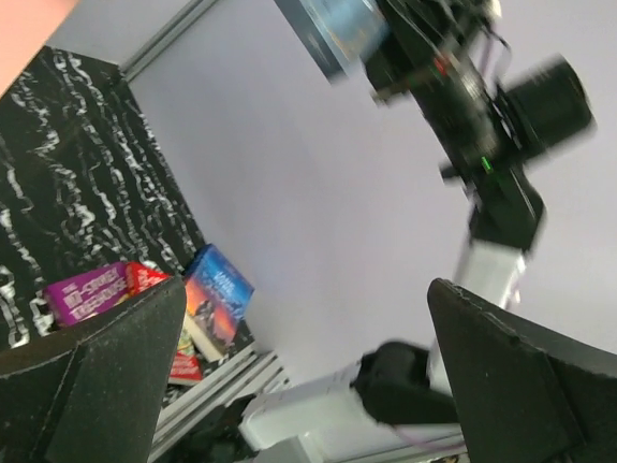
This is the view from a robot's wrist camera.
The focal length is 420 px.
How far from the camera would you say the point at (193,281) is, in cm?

About 79.7 centimetres.

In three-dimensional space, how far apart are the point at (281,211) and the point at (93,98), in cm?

About 44.2 centimetres.

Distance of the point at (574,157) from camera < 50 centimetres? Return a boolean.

False

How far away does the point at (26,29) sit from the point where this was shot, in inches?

About 9.5 inches.

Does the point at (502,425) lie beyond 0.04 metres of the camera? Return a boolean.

True

